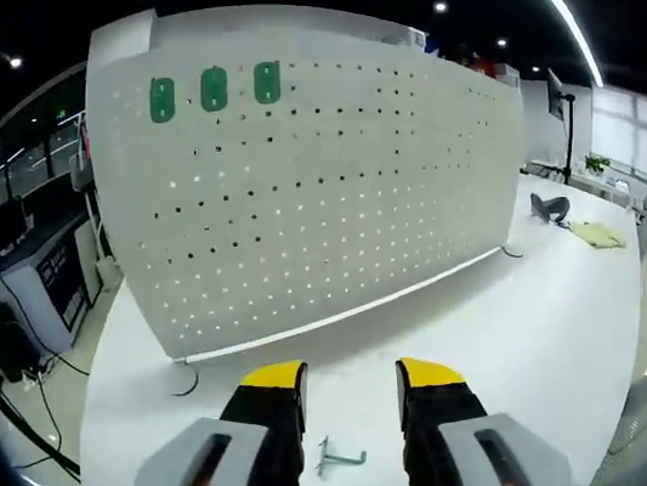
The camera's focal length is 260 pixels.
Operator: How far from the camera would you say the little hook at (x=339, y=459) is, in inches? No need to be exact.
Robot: 7 inches
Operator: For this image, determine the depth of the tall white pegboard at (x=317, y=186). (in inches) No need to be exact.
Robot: 11 inches
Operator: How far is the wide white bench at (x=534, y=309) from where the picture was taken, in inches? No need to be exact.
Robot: 12 inches
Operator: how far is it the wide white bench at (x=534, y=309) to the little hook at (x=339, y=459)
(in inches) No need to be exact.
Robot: 15 inches
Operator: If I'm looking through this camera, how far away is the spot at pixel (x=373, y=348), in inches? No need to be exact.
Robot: 12 inches
